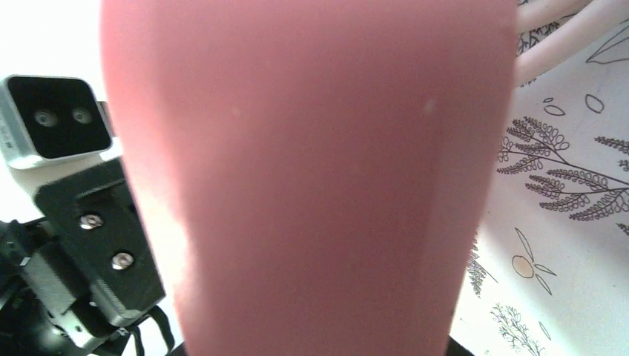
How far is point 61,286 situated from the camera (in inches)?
5.04

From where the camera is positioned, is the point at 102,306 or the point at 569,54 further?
the point at 102,306

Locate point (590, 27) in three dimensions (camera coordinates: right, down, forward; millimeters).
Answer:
(66, -37, 76)

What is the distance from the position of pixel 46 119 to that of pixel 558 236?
217 millimetres

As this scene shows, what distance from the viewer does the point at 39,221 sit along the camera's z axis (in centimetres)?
14.1

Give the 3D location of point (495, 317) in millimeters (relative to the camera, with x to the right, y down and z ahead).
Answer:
(73, 55, 127)

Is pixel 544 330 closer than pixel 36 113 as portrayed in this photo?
Yes

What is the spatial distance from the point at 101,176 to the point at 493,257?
0.524 ft

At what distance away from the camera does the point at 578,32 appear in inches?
3.10

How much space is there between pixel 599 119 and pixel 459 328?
0.375 ft

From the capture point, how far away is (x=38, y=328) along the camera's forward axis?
7.33 inches

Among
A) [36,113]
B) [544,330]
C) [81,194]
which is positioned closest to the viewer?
[544,330]

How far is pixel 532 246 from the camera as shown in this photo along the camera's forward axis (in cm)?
10.4

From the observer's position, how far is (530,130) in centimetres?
9.6

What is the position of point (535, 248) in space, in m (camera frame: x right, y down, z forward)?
(0.072, 0.022, 0.103)

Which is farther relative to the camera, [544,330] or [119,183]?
[119,183]

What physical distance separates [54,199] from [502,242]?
175 millimetres

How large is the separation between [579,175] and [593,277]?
29 mm

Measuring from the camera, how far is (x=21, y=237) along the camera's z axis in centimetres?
13.1

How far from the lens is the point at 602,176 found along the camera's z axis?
80 millimetres

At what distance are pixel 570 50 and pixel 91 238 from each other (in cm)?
17.3

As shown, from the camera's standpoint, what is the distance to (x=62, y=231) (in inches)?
4.91

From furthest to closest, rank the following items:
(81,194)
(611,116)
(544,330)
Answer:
(81,194) > (544,330) > (611,116)
